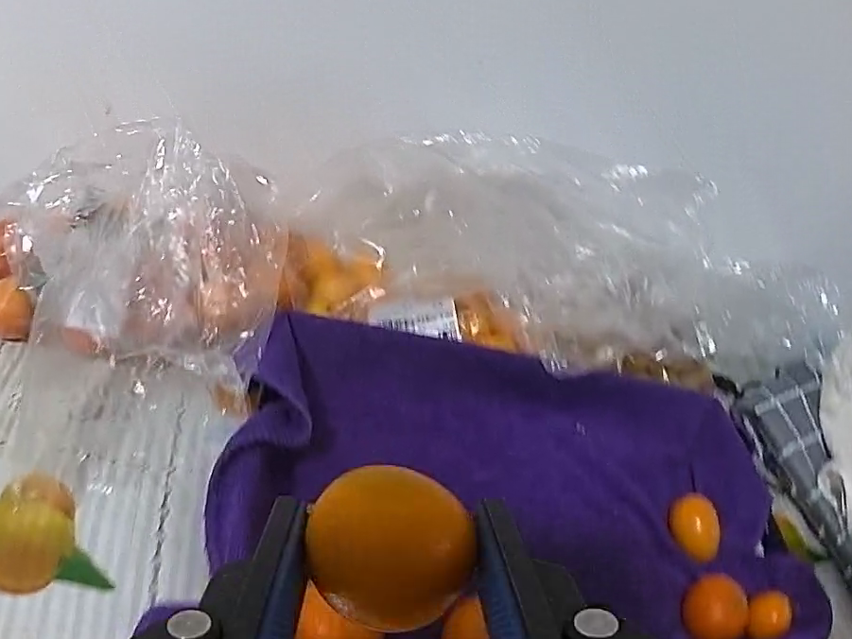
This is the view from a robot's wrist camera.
- the round orange fruit seen at [391, 544] measured width: 3.3 centimetres.
- line length the round orange fruit seen at [391, 544] to the purple towel seen at [590, 459]: 28.1 centimetres.
- which nearer the purple towel seen at [590, 459] vs the round orange fruit seen at [391, 544]: The round orange fruit.
